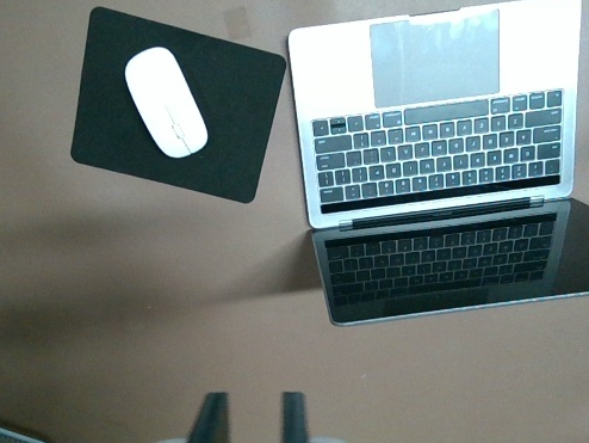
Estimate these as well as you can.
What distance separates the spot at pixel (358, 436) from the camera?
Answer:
About 0.596 meters.
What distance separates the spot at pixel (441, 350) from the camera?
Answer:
About 0.574 meters.
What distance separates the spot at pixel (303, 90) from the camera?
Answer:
About 0.492 meters.
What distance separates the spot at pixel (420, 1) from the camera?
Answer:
About 0.486 meters.
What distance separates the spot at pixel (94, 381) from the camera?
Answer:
About 0.563 meters.
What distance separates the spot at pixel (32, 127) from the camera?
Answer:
About 0.496 meters.
